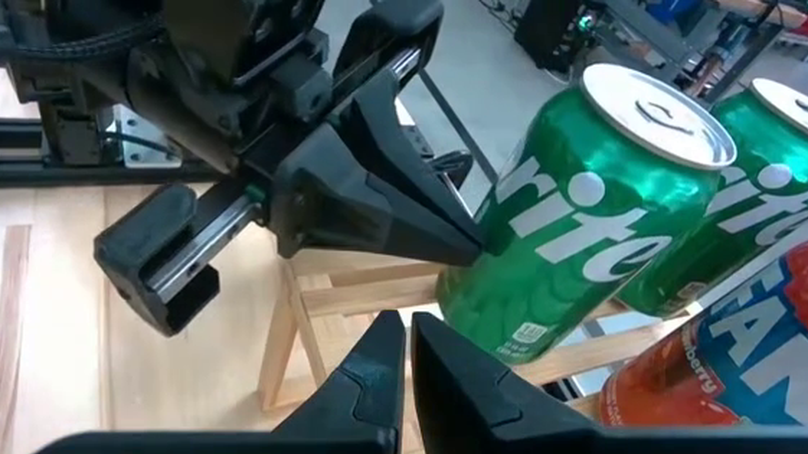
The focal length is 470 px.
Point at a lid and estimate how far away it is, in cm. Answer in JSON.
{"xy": [651, 113], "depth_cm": 15.3}
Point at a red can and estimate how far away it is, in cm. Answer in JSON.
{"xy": [741, 368], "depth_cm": 15.4}
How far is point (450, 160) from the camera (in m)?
0.573
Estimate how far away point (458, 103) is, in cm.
253.2
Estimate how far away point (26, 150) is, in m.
0.433
